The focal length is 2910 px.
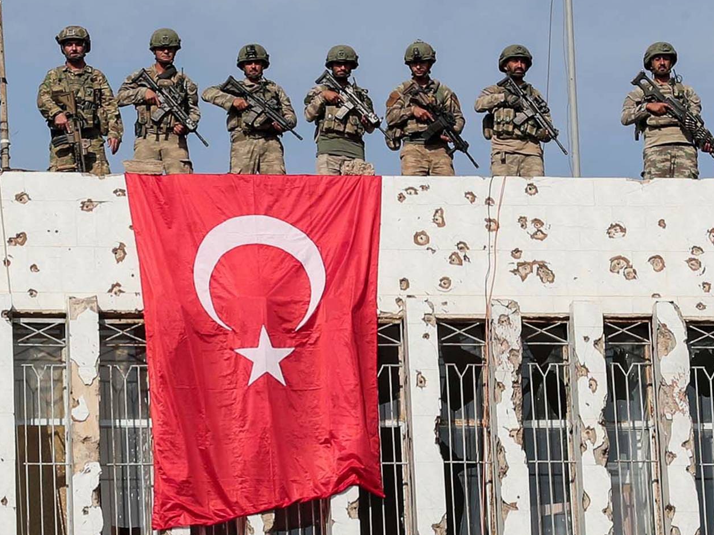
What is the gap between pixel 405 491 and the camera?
1085 inches

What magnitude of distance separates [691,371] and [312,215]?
12.9 feet

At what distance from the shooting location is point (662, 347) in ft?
92.0

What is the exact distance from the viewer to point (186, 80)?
29155mm

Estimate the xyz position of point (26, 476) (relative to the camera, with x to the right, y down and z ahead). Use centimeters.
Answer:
(-307, 194, 2694)

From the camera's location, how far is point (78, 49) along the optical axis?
29.3 m

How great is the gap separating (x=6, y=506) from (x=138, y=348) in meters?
2.06

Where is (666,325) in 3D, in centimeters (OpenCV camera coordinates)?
(294, 56, 2806)

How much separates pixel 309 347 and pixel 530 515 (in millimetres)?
2612

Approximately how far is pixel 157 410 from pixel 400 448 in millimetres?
2389

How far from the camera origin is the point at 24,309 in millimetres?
27201

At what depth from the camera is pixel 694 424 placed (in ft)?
92.2

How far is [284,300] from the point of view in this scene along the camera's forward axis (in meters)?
27.6

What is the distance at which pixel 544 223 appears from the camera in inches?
1114

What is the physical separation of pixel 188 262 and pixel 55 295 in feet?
4.25

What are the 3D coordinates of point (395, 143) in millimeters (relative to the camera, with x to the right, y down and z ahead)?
(384, -1244, 29454)

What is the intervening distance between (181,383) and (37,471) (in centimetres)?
157

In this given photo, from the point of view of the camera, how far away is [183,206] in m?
27.6
